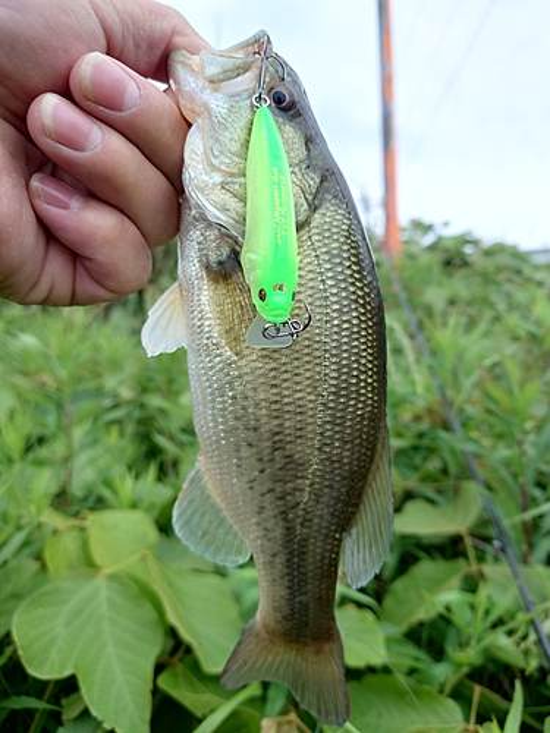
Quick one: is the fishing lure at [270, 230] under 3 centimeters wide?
Yep
